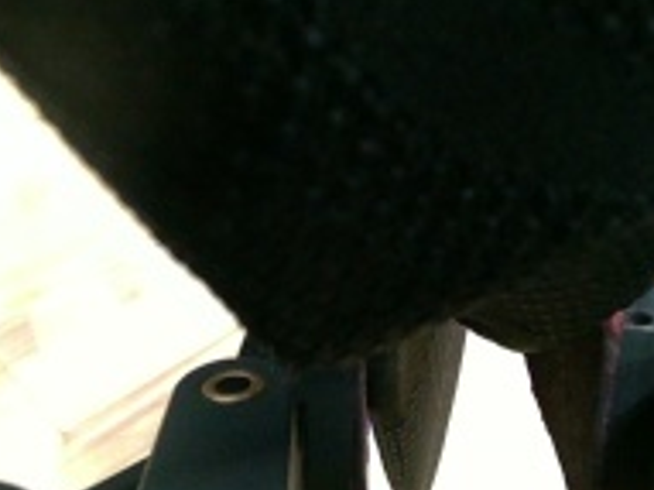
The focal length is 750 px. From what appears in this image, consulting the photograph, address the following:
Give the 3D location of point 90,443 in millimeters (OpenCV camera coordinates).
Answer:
(-111, 94, 363)

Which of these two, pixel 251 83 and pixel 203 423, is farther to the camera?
pixel 203 423

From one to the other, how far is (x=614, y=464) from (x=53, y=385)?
349mm

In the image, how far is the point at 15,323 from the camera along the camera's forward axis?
1.325ft

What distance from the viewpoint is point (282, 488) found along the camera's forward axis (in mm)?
61

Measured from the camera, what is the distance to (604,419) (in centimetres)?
7.7

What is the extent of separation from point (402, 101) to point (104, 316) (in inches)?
16.92

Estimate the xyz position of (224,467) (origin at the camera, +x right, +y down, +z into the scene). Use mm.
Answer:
(-9, 19, 64)

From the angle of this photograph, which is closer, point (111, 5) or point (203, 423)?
point (111, 5)

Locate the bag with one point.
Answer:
(419, 73)

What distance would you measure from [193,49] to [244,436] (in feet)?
0.129

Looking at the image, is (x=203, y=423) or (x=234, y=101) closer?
(x=234, y=101)

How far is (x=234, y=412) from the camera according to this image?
72 mm

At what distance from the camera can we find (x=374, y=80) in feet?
0.143

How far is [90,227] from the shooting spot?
1.696 ft

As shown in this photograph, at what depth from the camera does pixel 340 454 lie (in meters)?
0.079

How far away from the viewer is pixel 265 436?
0.068m
